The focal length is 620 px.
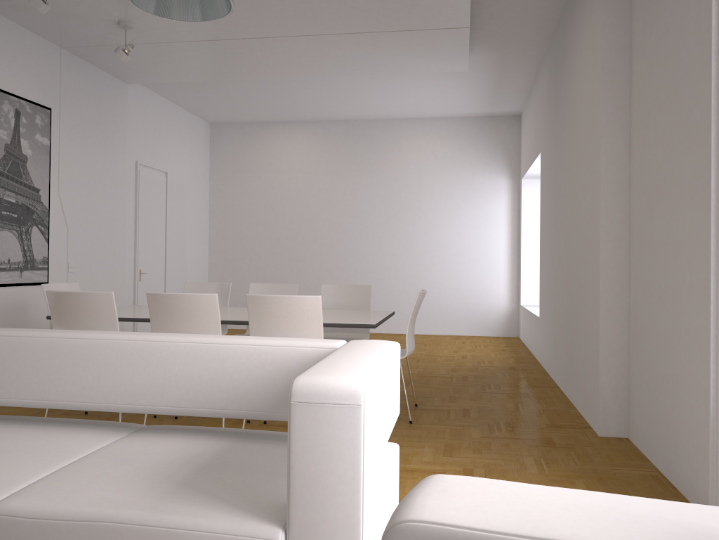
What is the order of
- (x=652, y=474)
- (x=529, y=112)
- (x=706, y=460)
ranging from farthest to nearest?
(x=529, y=112) > (x=652, y=474) > (x=706, y=460)

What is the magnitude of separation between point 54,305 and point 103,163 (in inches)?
142

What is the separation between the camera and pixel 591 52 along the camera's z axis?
446cm

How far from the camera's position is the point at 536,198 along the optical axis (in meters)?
9.56

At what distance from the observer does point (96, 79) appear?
708cm

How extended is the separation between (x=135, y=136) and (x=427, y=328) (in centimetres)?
522

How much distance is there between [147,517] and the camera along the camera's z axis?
147 cm

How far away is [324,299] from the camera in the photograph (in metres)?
5.79

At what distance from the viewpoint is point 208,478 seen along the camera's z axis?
1.71 m

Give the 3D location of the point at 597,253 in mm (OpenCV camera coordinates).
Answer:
(1611, -23, 4219)

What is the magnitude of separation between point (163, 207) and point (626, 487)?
7415 millimetres

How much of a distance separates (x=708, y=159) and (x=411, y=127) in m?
7.56

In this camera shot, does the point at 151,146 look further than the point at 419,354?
Yes

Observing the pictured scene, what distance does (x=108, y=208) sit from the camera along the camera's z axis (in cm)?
734

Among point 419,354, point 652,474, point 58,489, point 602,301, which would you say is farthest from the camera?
point 419,354

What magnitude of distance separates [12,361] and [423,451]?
7.70 feet

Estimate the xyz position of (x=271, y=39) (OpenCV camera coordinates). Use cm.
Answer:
(-87, -214, 615)

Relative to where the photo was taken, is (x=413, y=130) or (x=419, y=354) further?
(x=413, y=130)

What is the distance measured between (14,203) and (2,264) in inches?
23.0

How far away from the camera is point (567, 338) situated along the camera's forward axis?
17.6 feet

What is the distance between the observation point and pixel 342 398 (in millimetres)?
1404

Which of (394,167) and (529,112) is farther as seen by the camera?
(394,167)

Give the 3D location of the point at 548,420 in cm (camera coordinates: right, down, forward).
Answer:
(137, 119, 453)
